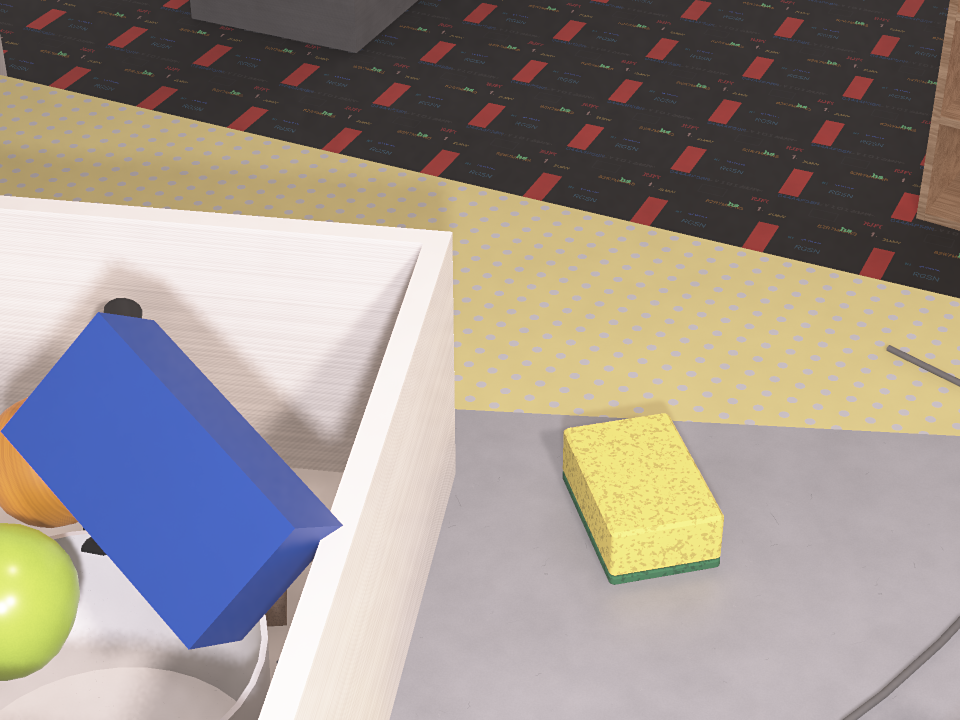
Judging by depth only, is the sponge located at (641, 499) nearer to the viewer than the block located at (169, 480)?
no
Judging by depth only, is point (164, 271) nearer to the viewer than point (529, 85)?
yes
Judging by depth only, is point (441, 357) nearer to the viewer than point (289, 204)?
yes
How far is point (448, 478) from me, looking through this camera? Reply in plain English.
Close to 109 cm.
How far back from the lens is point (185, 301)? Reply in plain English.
Estimated at 106 cm.
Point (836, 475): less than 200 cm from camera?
yes
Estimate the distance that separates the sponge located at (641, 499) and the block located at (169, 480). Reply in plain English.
The distance is about 33 cm.
